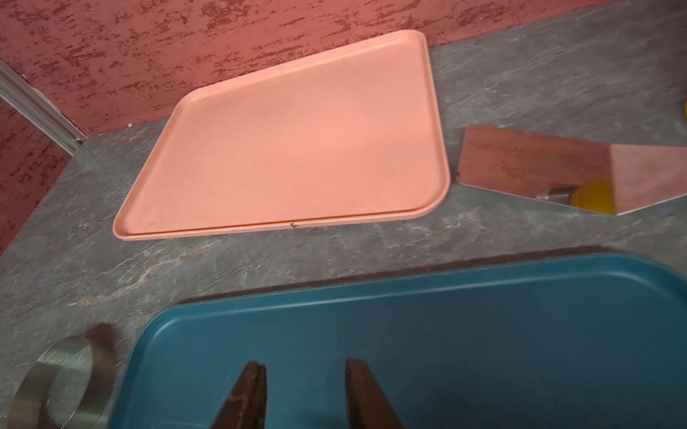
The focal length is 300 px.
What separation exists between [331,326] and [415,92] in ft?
0.816

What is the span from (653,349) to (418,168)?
6.88 inches

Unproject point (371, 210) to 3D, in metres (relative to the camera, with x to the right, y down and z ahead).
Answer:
(0.023, -0.004, 0.278)

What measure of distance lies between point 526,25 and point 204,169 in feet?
1.327

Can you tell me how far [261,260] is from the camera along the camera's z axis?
0.279 meters

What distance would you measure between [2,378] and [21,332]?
1.74 inches

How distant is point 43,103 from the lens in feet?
1.611

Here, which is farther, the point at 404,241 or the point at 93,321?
the point at 93,321

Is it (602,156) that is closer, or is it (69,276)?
(602,156)

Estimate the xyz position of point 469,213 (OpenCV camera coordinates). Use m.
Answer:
(0.097, -0.001, 0.257)

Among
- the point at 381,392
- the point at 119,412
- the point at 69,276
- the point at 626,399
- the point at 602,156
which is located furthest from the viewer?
the point at 69,276

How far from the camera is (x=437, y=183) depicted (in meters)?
0.274

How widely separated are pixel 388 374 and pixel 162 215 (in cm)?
30.0

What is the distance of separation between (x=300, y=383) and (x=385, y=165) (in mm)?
191

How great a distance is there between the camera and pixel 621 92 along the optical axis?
28.5cm

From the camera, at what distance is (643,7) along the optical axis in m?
0.333

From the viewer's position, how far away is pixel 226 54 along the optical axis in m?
0.425

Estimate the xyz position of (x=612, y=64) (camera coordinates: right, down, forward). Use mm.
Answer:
(236, -126, 305)

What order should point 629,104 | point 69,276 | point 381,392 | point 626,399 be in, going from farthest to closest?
point 69,276 → point 629,104 → point 626,399 → point 381,392

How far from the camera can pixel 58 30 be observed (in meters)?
0.396

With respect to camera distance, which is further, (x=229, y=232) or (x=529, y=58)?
(x=529, y=58)

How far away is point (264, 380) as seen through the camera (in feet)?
0.394

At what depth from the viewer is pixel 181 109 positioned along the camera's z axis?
0.460m
